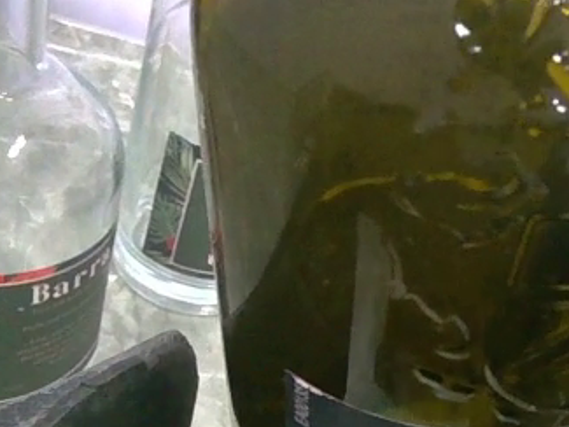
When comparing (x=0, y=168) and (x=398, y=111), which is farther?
(x=0, y=168)

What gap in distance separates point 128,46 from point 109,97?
0.08 metres

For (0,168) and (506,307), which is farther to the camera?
(0,168)

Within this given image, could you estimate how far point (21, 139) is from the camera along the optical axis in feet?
0.92

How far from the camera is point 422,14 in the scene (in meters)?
0.06

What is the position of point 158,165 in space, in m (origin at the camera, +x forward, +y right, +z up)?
(0.378, -0.056, 0.022)

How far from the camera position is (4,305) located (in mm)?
287

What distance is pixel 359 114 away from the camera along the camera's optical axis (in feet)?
0.22

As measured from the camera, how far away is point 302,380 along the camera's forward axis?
0.09 metres

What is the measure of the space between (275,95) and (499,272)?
0.03 m

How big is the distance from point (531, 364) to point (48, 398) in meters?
0.07

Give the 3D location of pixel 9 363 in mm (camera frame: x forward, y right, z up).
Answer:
(309, -101, -57)

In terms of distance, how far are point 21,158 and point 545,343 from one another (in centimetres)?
23.6

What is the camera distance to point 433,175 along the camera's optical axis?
2.65 inches

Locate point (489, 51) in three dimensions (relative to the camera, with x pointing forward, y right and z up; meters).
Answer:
(0.062, 0.017, 0.014)

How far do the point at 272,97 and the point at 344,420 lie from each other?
0.131 ft

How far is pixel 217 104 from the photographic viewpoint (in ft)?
0.26

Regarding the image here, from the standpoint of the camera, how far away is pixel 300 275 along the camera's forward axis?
8.1 centimetres

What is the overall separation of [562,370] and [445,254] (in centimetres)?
2.0

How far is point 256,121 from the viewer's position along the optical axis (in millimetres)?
74

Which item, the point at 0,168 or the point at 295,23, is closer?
the point at 295,23
